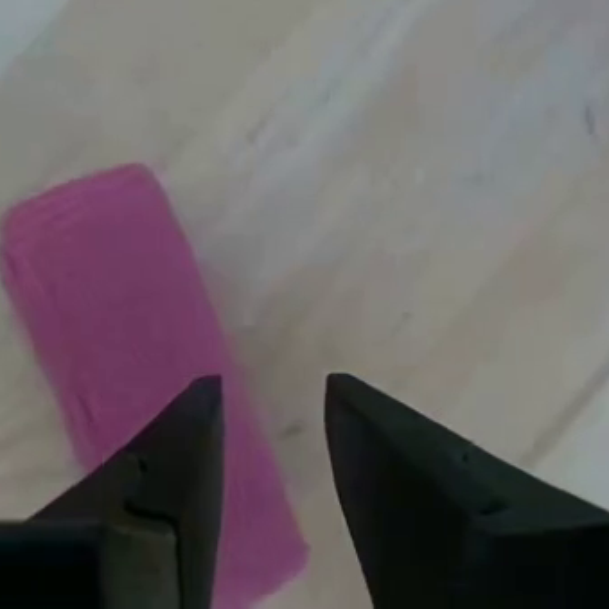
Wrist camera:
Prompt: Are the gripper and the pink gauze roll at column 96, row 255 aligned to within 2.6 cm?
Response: nope

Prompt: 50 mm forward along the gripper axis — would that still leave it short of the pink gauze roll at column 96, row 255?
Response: nope

